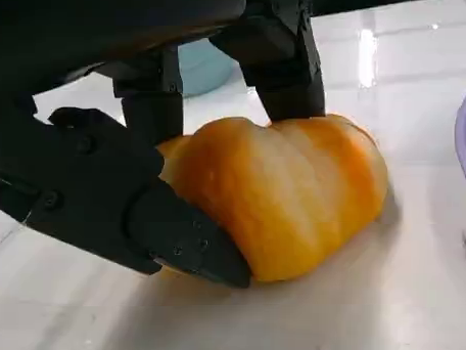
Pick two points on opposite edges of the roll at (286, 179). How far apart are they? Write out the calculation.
Actual size ≈ 5.7 cm
Edge pixels: (233, 117), (343, 246)
Size in the image = √((343 − 233)² + (246 − 117)²) = 170 px
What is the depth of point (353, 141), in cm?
14.6
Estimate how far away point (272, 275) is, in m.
0.13
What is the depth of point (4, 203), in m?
0.08
